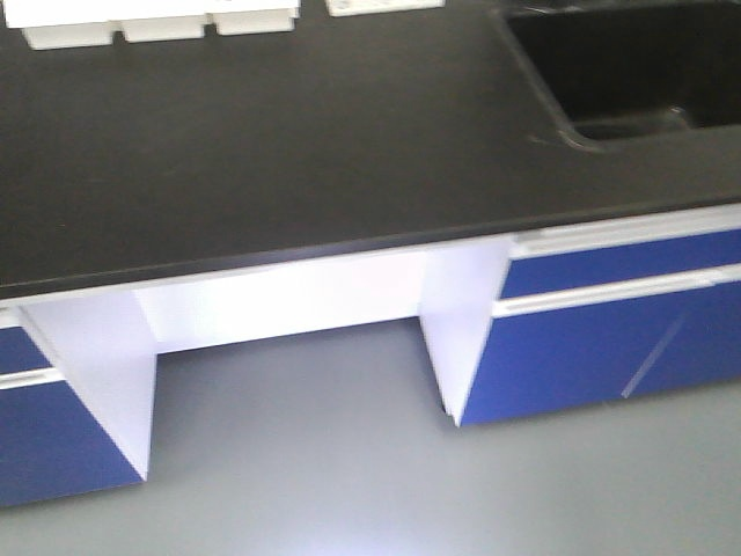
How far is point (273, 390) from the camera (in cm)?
143.2
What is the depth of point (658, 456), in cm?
130.6
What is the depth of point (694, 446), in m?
1.307
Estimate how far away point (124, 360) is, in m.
1.070
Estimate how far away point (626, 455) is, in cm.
132.3
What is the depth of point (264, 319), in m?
1.394
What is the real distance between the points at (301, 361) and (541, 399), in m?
0.618
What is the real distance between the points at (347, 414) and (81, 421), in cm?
61.5
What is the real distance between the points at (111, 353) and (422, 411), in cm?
72.5
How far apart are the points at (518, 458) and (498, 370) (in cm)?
40.5
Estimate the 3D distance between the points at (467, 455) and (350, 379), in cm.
34.1
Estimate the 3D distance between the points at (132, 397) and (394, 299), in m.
0.631
